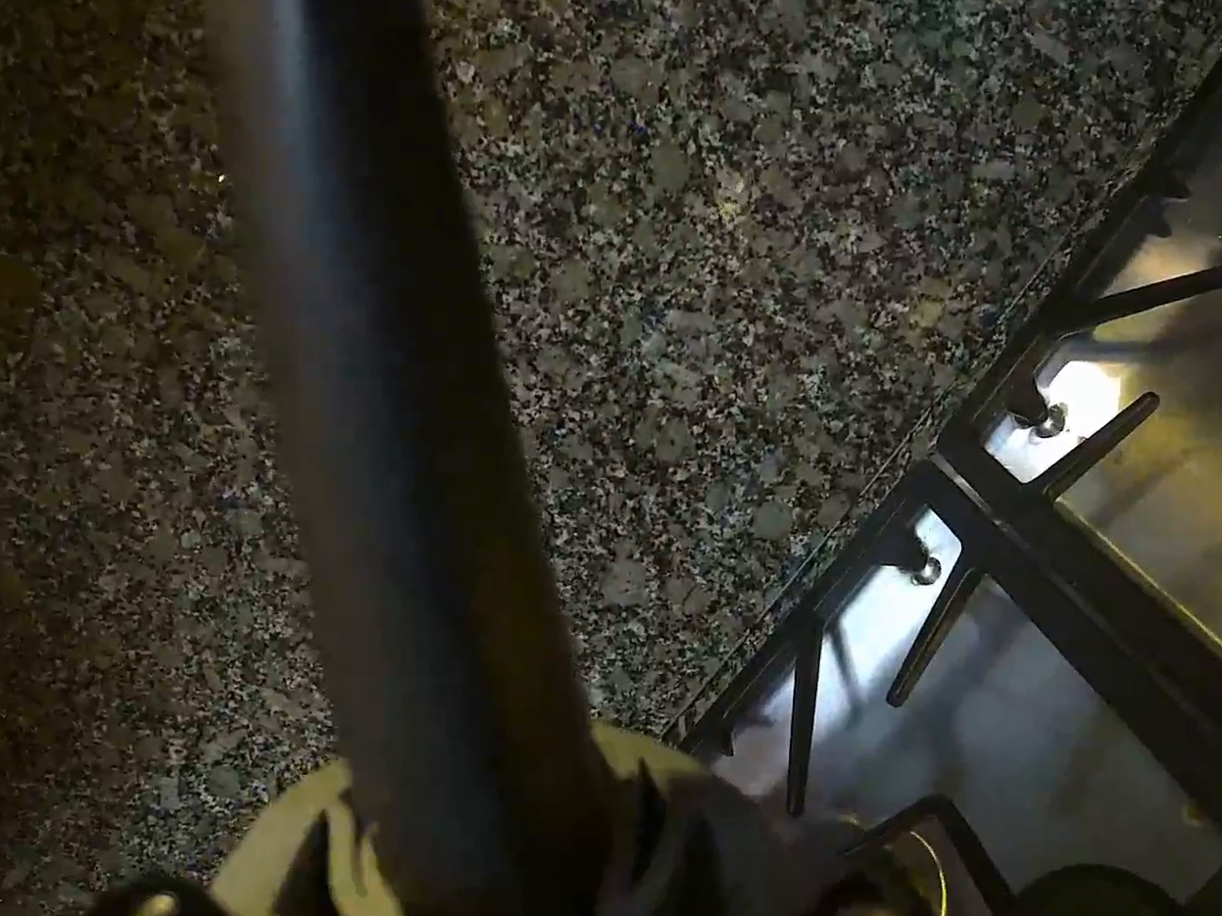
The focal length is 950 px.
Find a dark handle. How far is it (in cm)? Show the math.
Pixel: (452, 680)
Edge pixels: (303, 541), (529, 486)
Apparent span = √((529 - 303)² + (541 - 486)²) = 233 px
Actual span ≈ 2.1 cm
Depth = focal length × actual span / apparent span = 950 × 2.1 / 233 = 8.6 cm
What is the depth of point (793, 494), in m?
0.497
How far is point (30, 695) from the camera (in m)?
0.522
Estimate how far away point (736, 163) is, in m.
0.434
